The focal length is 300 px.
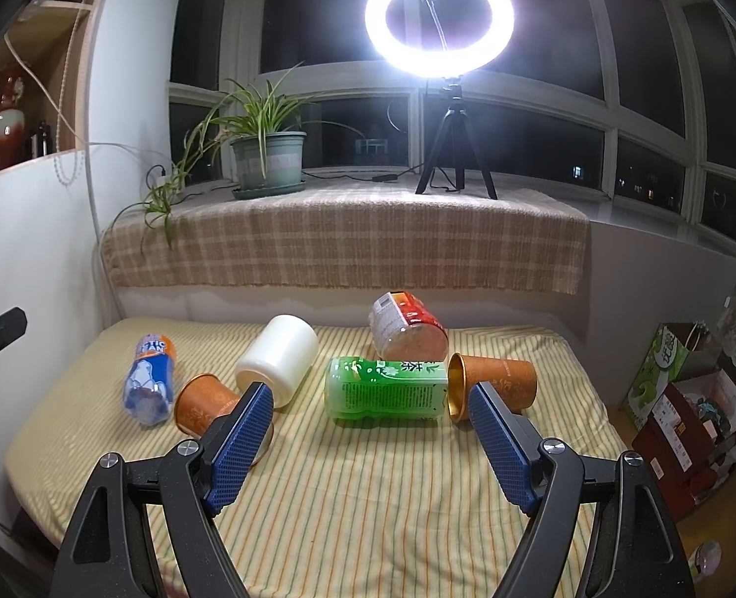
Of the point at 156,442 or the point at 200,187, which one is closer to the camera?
the point at 156,442

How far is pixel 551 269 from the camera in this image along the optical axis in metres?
0.401

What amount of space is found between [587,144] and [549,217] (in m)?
1.003

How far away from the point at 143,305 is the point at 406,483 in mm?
598

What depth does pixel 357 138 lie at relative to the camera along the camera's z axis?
1.042m

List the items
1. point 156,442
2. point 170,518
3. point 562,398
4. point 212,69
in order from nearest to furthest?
point 170,518
point 156,442
point 562,398
point 212,69

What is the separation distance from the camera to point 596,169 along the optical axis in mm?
948

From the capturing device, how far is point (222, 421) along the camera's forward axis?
0.086 metres

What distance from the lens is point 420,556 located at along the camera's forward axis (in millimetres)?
162

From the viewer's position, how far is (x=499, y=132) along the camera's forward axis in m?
0.959

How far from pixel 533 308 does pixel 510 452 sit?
0.437m

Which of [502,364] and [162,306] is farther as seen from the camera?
[162,306]

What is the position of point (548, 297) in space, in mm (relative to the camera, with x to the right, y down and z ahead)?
(293, -4, 434)

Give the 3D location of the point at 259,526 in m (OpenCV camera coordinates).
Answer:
(-0.089, 0.184, 0.184)

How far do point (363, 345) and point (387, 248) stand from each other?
0.452ft

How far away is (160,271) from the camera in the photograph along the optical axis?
46.8 centimetres

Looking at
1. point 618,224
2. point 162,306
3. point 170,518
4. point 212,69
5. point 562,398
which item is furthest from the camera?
point 212,69

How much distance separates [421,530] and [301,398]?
0.196 metres

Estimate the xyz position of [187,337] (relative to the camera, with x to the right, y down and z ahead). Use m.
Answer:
(-0.300, 0.063, 0.441)

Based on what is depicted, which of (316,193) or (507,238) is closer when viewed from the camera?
(507,238)

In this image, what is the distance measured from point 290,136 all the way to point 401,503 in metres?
0.551

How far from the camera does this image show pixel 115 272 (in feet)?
1.572

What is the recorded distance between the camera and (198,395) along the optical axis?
0.783 feet
